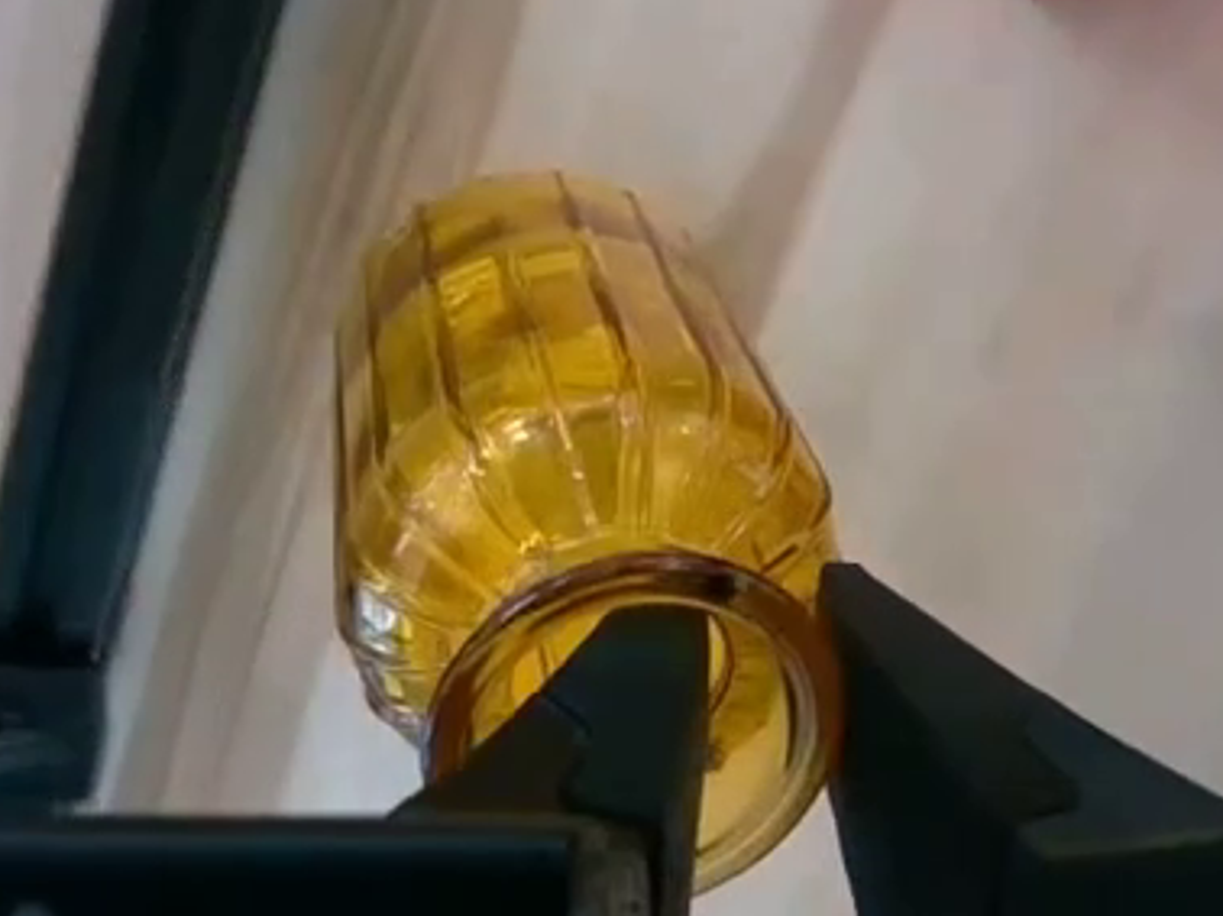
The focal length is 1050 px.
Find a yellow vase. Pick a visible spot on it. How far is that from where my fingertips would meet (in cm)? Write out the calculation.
Where the fingertips would meet: pixel (773, 613), depth ≈ 11.0 cm
Yellow vase: pixel (558, 500), depth ≈ 9.8 cm
Ahead = object depth − fingertip depth = 9.8 − 11.0 = -1.2 cm
Right of the fingertips ≈ -2.1 cm
Down from the fingertips ≈ -1.3 cm
Total distance = √(ahead² + right² + down²) = √((-1.2)² + (-2.1)² + (-1.3)²) = 2.7 cm
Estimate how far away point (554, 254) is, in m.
0.13
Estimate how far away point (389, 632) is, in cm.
10.2
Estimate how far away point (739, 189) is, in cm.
19.0
